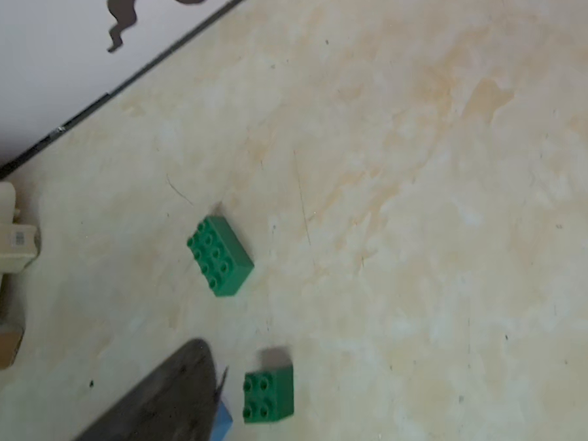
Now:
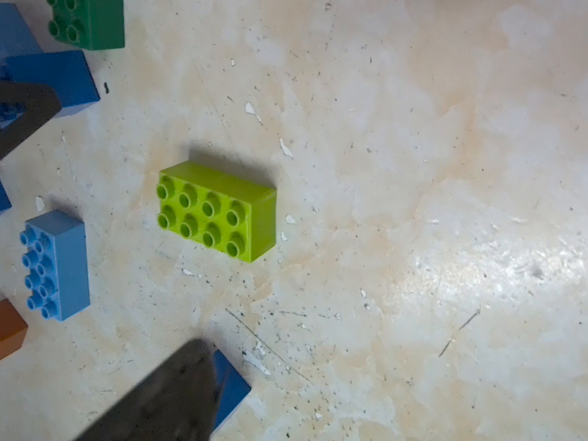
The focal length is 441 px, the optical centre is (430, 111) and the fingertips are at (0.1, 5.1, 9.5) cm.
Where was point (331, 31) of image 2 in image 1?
[463, 420]
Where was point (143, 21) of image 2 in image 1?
[309, 390]
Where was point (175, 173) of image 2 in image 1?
out of view
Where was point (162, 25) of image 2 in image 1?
[324, 395]
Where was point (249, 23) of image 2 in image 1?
[397, 404]
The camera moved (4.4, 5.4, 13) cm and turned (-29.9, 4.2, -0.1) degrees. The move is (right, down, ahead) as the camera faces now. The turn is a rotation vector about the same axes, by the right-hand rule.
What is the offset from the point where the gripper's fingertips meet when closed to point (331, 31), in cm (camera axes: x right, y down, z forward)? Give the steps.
Same point in image 1: (463, 420)
Lens distortion: small, but non-square pixels can throw off triangulation
Depth ≈ 20.6 cm
Right of the camera ≈ -4.7 cm
Down from the camera ≈ -3.5 cm
Offset = (right, down, depth) − fingertips = (-4.7, -3.5, 20.6) − (0.1, 5.1, 9.5) = (-4.8, -8.6, 11.1) cm
Is that point where the fingertips would close? no
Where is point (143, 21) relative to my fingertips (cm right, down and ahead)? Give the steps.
Same point in image 1: (309, 390)
Lens distortion: small
With the camera's turn undone = (309, 390) rotated by (29.9, -4.2, 0.1) degrees = (295, 132)
Disparity in x = 295 − 143 = 152 px
Pixels from centre = 295 − 430 = -135 px
Depth = (focal length × move right − pixels from centre × move ahead) / disparity = (441 × 4.4 − (-135) × 13) / 152 = (1940.4 − (-1755)) / 152 = 3695.4 / 152 = 24.3 cm
Right of the camera ≈ -15.9 cm
Down from the camera ≈ -4.6 cm
Offset = (right, down, depth) − fingertips = (-15.9, -4.6, 24.3) − (0.1, 5.1, 9.5) = (-16.0, -9.7, 14.8) cm
Is that point where the fingertips would close? no
